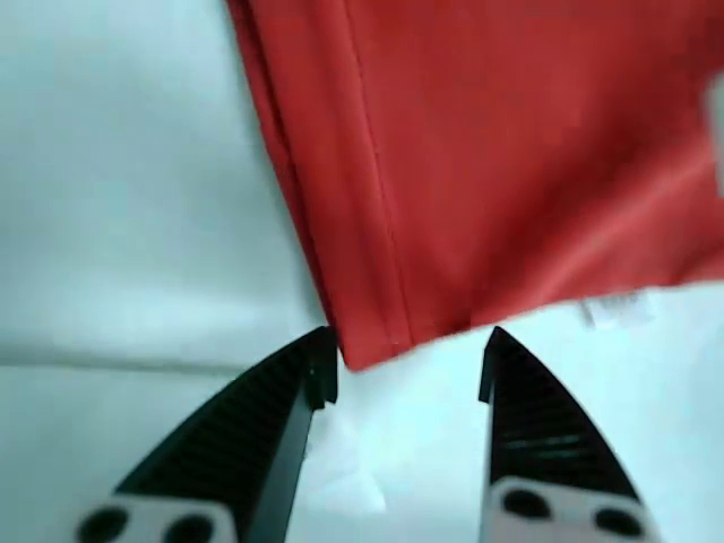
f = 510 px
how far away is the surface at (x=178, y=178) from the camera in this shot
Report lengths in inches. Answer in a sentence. In this image, the depth of the surface at (x=178, y=178) is roughly 4.6in.
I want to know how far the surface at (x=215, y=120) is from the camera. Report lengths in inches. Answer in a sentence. The distance between the lens and the surface at (x=215, y=120) is 4.3in.
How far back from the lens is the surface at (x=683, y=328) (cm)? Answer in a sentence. Relative to the camera, the surface at (x=683, y=328) sits at a depth of 14.2cm.
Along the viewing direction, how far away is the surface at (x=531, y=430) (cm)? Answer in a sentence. Seen from the camera, the surface at (x=531, y=430) lies at a depth of 9.2cm.
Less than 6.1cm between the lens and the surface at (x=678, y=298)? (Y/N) N
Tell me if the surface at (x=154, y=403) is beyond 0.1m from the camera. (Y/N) Y
